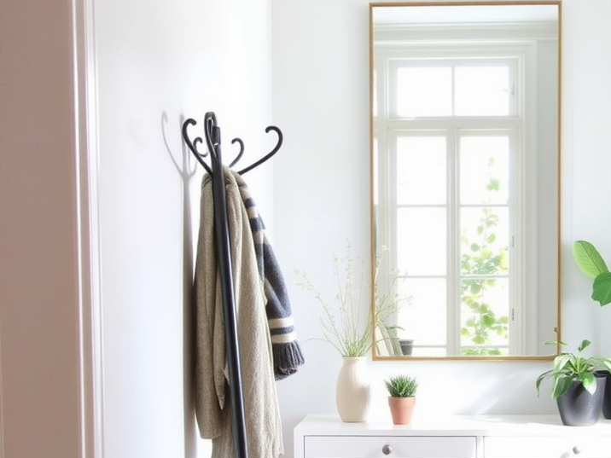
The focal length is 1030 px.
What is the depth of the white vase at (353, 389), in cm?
355.7
